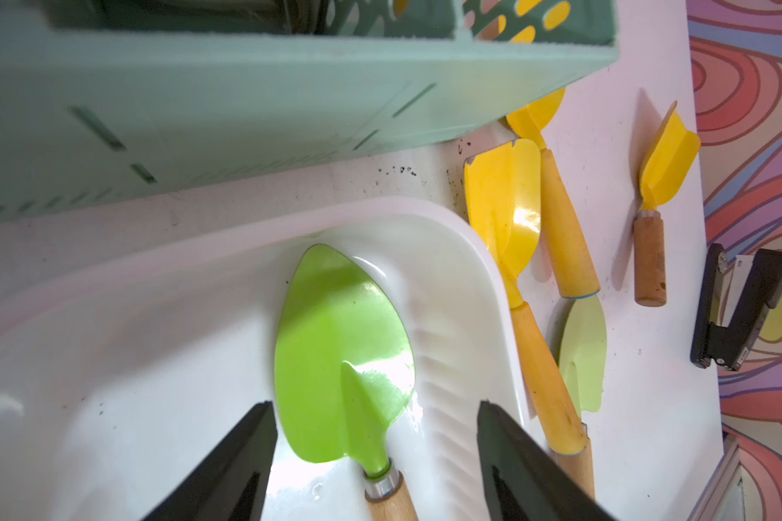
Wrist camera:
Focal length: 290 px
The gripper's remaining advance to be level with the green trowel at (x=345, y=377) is four centimetres.
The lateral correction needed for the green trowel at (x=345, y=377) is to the left.
